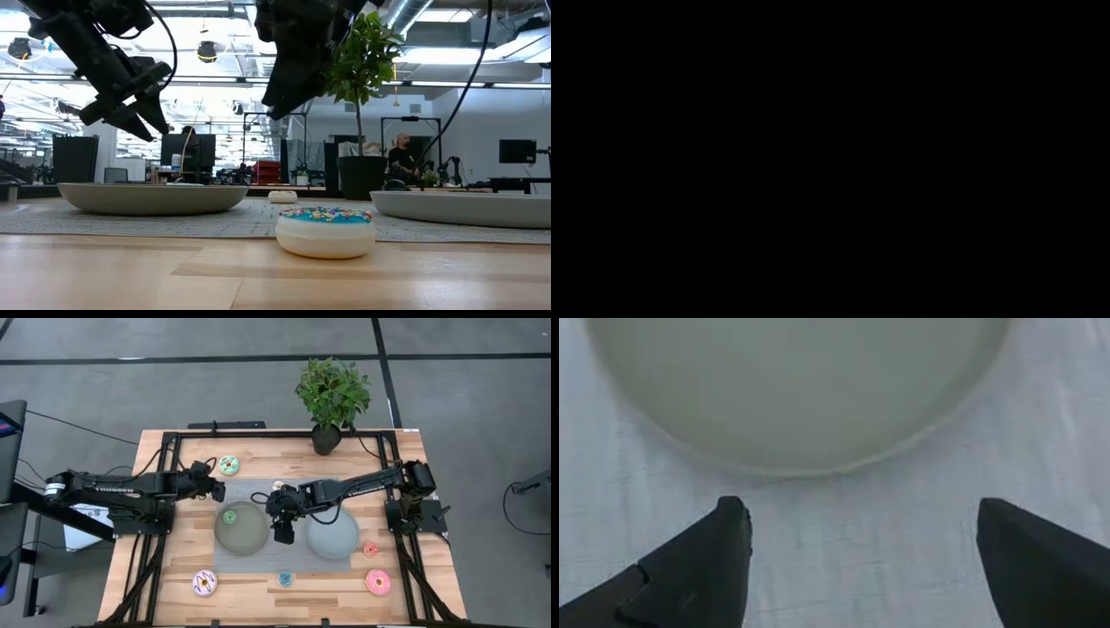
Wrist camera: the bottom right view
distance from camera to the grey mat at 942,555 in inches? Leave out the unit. 8.9
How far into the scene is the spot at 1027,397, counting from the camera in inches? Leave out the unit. 9.2
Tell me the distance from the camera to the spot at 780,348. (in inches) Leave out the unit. 9.2
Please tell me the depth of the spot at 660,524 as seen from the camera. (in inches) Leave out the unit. 9.1
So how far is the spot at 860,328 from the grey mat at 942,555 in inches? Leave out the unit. 4.3
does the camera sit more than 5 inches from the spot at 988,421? Yep
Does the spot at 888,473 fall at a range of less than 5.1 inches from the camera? Nope
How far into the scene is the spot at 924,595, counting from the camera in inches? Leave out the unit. 8.8
